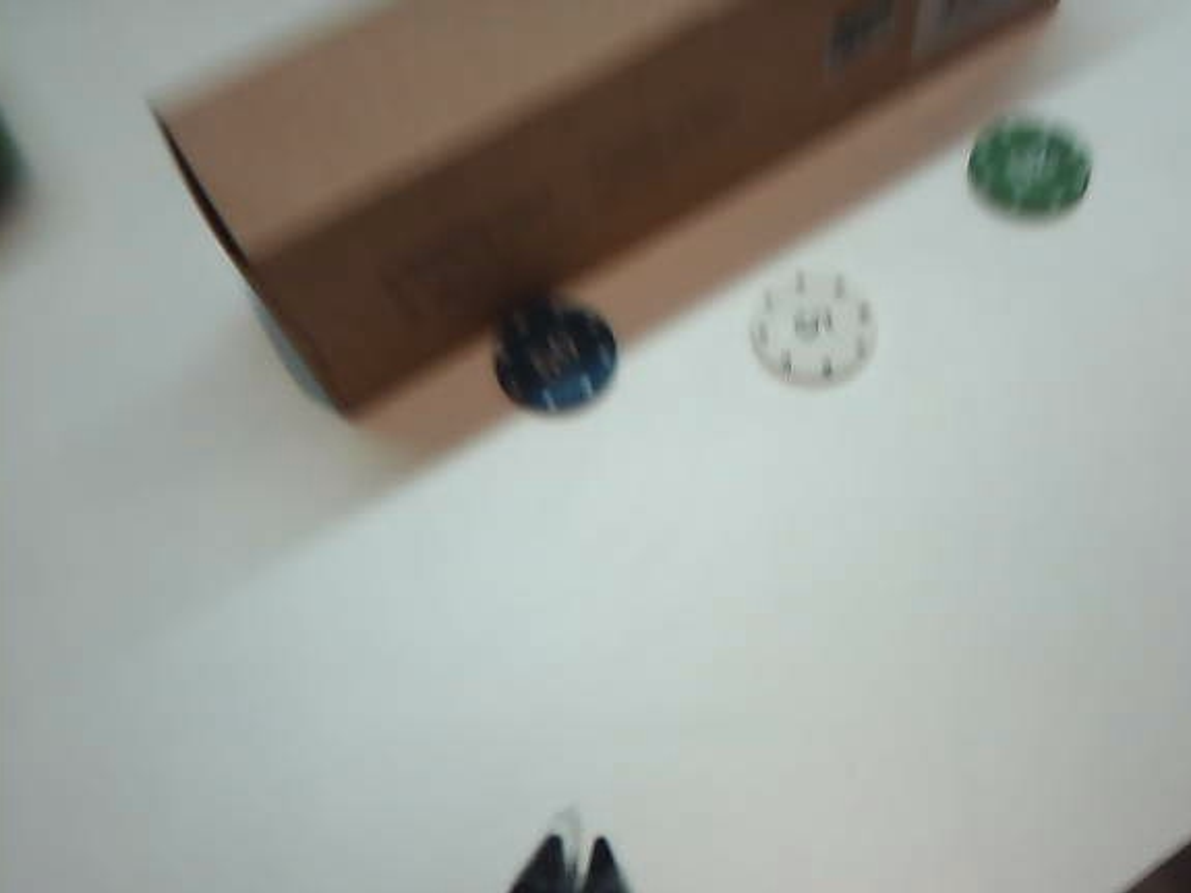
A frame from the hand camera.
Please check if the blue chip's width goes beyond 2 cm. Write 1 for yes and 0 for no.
1
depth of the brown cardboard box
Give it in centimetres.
about 23.7 cm
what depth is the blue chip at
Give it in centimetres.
about 29.0 cm
